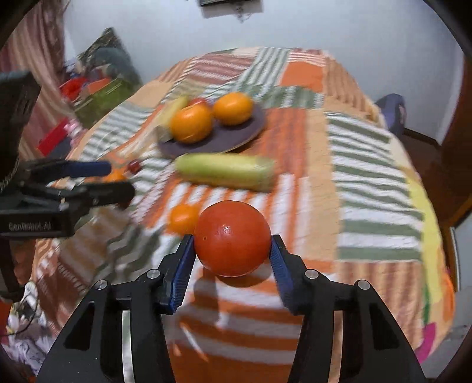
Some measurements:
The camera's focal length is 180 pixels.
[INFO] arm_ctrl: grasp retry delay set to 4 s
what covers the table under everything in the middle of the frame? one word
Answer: Cloth
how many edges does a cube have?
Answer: 12 edges
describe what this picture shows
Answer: A black two-fingered gripper holds a round reddish-orange item over a table with a striped cloth, with a long green item and some orange fruit on a dark dish behind it.
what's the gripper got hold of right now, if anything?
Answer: It has a round, reddish-orange fruit or vegetable between its black fingers.
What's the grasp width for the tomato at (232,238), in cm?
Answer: 4.6
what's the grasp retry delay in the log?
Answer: 4 s
